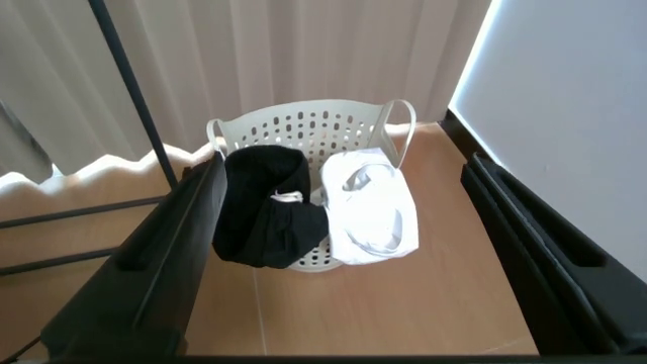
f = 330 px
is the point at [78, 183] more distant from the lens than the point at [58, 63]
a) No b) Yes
b)
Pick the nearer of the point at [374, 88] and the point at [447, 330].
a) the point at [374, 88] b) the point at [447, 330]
b)
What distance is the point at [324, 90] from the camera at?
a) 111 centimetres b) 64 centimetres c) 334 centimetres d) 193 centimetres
a)
